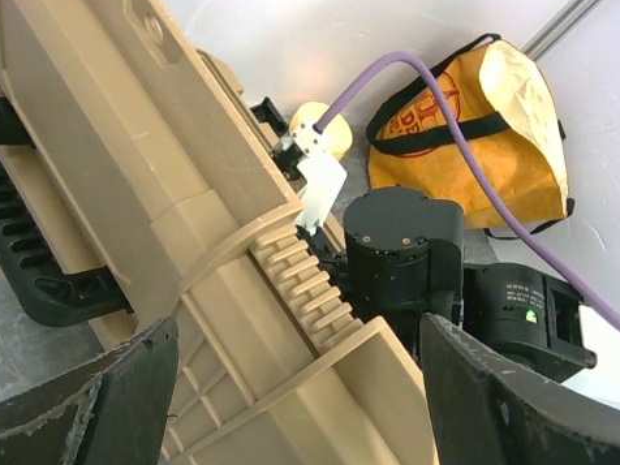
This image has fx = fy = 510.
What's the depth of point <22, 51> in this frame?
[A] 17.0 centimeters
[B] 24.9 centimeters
[B]

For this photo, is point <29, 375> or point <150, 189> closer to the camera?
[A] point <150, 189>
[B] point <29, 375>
[A]

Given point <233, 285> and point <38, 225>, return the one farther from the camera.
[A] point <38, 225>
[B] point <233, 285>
[A]

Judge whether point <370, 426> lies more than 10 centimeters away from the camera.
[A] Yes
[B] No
[A]

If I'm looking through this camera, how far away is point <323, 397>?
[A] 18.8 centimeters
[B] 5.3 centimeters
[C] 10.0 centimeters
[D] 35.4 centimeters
[A]

